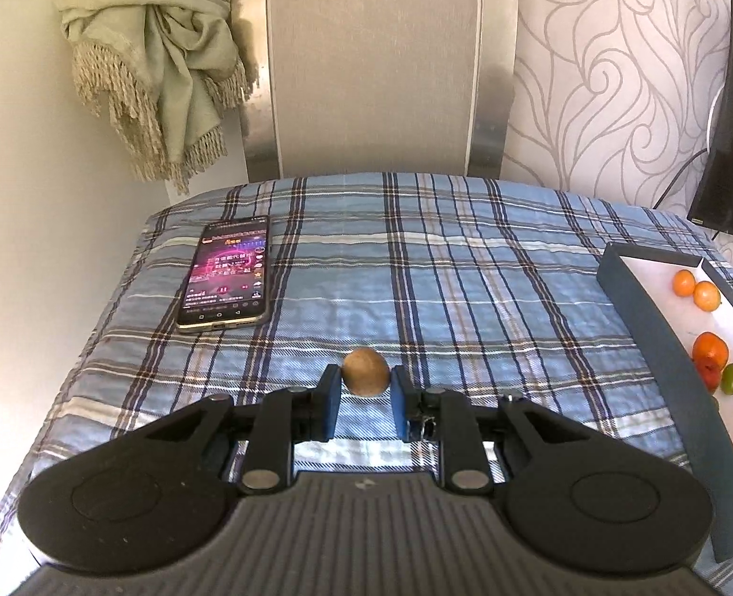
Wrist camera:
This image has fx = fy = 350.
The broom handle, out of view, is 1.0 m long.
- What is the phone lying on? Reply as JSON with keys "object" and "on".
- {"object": "phone", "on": "plaid cloth"}
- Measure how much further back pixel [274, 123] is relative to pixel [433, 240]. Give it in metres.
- Approx. 0.108 m.
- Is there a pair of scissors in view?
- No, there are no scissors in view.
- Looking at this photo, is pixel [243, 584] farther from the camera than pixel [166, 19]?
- No.
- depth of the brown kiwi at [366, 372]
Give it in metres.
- Approx. 0.146 m.
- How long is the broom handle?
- 1.0 m
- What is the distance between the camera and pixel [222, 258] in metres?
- Approx. 0.313 m.
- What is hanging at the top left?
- a pale green fringed cloth
